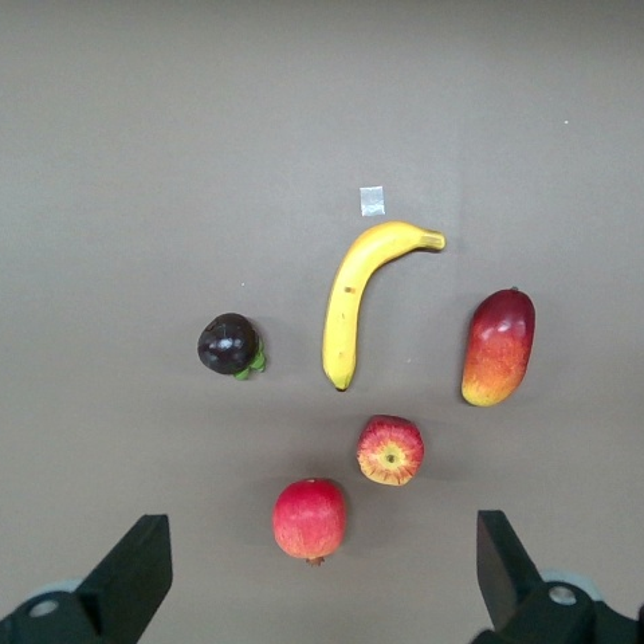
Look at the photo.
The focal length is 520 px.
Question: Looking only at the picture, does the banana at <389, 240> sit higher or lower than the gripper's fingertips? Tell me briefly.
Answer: The banana at <389, 240> is higher in the picture.

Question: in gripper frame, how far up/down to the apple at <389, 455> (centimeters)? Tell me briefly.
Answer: You'd move 9.2 cm down.

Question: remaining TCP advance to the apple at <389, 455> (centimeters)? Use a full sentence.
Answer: Along the gripper's pointing direction, the apple at <389, 455> lies ahead of the fingertips by 33.5 cm.

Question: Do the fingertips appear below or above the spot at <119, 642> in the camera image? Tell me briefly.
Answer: The fingertips appear above the spot at <119, 642> in the camera image.

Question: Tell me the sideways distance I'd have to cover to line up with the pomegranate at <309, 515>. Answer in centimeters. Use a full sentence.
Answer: For the fingers to line up with the pomegranate at <309, 515>, the hand should shift 4.0 cm to the left.

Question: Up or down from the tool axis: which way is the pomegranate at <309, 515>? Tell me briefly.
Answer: Move down.

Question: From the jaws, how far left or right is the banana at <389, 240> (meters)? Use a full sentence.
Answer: The left/right gap between the gripper fingers and the banana at <389, 240> measures 0.039 m to the right.

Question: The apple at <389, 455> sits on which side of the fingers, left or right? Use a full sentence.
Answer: To grasp the apple at <389, 455>, the jaws have to slide right.

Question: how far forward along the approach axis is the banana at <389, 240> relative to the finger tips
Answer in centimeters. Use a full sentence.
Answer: Measured along the approach axis, the fingertips are short of the banana at <389, 240> by 36.6 cm.

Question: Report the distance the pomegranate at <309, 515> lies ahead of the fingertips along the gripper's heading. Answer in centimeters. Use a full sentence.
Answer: Measured along the approach axis, the fingertips are short of the pomegranate at <309, 515> by 33.2 cm.

